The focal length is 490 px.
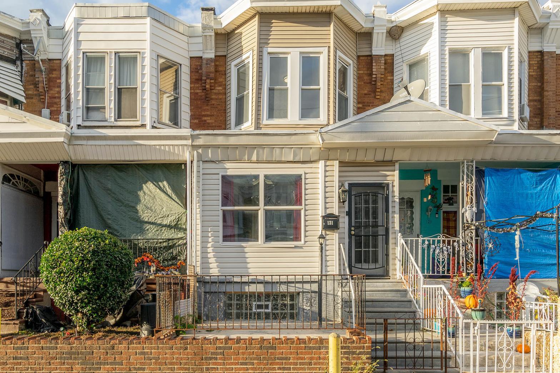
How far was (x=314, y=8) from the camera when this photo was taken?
11898mm

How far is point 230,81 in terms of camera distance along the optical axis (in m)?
12.9

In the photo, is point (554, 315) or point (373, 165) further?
point (373, 165)

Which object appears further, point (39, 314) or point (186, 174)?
point (186, 174)

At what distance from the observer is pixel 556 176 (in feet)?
36.9

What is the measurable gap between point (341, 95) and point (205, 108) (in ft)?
11.7

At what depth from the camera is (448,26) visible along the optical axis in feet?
40.3

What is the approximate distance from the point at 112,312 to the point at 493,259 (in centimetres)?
817

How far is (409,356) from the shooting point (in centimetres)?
806

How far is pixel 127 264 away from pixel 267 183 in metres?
3.88

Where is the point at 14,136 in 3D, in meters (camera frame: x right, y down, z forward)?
(-5.77, -1.09, 10.91)

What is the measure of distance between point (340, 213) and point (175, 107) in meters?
5.06

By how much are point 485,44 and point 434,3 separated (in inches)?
64.7

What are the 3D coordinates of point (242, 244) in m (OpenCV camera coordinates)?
(-0.83, 1.30, 11.16)

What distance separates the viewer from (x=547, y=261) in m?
11.2

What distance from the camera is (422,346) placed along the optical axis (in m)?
8.30

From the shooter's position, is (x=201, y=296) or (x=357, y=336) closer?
(x=357, y=336)

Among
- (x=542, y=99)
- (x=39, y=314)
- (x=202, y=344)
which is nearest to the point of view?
(x=202, y=344)

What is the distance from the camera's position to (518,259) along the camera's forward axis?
1110 cm

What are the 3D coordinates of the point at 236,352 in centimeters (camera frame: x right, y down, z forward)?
(-64, 246, 739)

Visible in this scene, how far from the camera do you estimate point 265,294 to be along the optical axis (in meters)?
10.9

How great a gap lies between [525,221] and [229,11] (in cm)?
849

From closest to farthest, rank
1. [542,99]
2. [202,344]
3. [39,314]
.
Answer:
1. [202,344]
2. [39,314]
3. [542,99]
